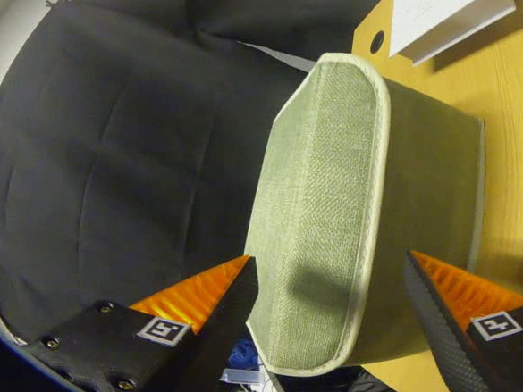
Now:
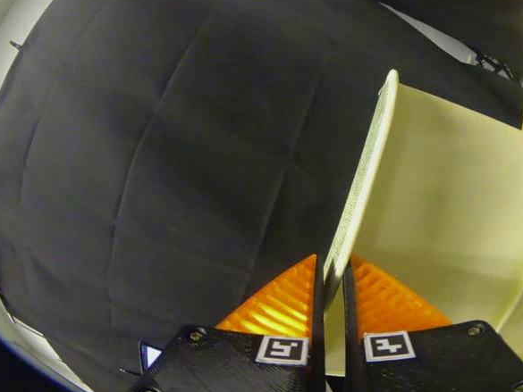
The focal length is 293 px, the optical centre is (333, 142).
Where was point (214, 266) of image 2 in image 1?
[154, 266]
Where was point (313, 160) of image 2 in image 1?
[213, 176]
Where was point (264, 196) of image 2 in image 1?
[181, 206]
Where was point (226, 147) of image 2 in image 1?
[150, 173]
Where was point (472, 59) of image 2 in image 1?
hidden
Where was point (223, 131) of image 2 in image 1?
[146, 161]
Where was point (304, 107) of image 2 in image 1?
[201, 137]
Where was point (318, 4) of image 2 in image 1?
[207, 55]
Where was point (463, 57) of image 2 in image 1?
hidden
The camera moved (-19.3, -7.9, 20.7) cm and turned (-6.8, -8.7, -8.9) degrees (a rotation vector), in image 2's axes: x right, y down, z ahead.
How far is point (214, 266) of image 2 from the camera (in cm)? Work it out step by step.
Match in image 1: (154, 266)
Lens distortion: too large to triangulate
Depth by eye: about 59.9 cm
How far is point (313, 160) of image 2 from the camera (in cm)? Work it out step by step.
Match in image 1: (213, 176)
Lens distortion: too large to triangulate
Depth by eye: about 67.7 cm
